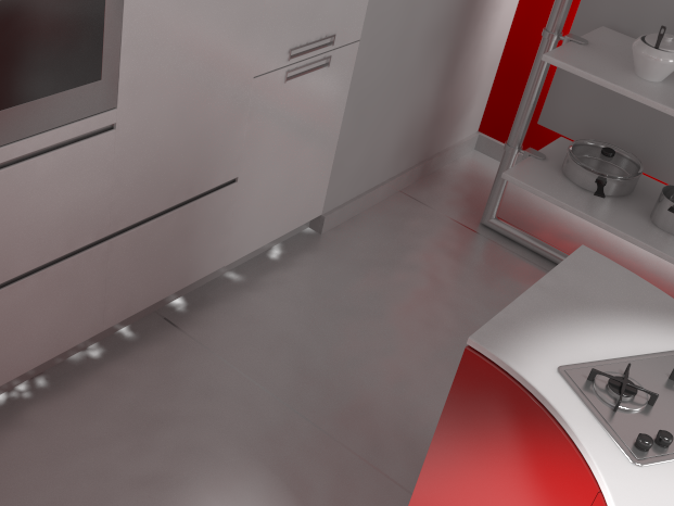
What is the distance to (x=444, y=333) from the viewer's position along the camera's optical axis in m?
3.67

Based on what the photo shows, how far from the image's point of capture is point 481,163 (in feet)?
16.0

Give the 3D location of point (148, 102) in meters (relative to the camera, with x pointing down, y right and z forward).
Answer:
(-0.44, -0.55, 2.79)

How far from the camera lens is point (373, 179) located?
426 cm

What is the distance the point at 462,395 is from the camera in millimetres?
2277

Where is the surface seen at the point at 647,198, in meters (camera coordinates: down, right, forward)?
(-0.22, 1.25, 3.98)

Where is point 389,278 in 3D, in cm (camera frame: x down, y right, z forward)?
(10, 21, 390)

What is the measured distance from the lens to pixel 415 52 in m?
3.99

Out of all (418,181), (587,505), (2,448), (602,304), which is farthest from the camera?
(418,181)

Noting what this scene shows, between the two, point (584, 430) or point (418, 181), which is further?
point (418, 181)

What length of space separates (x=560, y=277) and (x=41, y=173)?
140 cm

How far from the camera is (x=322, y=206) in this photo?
3993mm

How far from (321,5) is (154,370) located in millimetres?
1352

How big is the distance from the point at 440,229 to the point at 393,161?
370mm

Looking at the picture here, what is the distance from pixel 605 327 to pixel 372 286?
157cm

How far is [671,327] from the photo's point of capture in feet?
7.86

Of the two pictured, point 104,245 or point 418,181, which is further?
point 418,181

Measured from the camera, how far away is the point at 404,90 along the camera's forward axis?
13.4 ft

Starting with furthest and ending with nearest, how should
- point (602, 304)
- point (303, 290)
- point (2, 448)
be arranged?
point (303, 290) > point (2, 448) > point (602, 304)

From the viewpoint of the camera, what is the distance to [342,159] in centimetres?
393

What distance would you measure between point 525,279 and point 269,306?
3.77 ft

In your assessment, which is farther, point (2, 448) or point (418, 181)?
point (418, 181)

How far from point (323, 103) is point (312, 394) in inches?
43.1
